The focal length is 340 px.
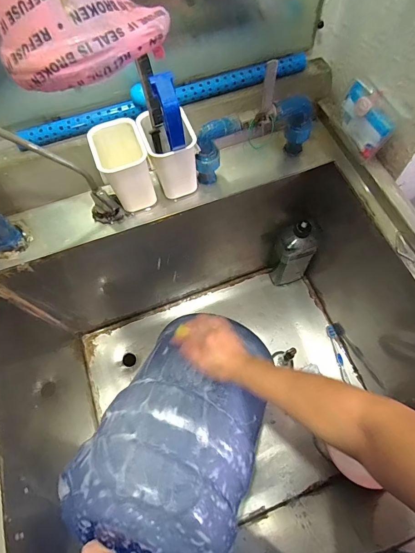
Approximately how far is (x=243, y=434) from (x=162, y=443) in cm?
13.4

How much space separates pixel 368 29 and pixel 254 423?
24.80 inches

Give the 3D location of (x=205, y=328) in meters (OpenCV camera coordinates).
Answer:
(-0.003, 0.089, 0.589)

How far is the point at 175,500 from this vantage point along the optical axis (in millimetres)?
409

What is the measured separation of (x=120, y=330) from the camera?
0.87 m

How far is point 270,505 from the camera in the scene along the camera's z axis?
70.4cm

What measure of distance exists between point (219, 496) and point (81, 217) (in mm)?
464

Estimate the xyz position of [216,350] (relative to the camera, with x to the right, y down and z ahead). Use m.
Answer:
(0.015, 0.116, 0.536)

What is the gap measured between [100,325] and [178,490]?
532mm

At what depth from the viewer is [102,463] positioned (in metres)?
0.43

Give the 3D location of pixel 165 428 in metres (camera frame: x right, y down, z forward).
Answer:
(-0.057, 0.210, 0.472)

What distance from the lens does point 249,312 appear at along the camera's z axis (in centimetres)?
87.2

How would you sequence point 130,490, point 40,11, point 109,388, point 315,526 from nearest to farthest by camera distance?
point 40,11 < point 130,490 < point 315,526 < point 109,388

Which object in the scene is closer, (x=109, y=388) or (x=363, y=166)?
(x=363, y=166)

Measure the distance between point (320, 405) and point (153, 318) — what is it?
0.56 metres

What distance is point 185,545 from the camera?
1.319ft

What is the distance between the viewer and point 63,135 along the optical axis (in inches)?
20.98

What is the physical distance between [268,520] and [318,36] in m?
0.92

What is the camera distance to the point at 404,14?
16.66 inches

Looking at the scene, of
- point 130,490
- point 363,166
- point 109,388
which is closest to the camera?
point 130,490

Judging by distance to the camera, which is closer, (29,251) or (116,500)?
(116,500)

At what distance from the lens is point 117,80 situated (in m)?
0.55

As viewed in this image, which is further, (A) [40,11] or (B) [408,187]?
(B) [408,187]
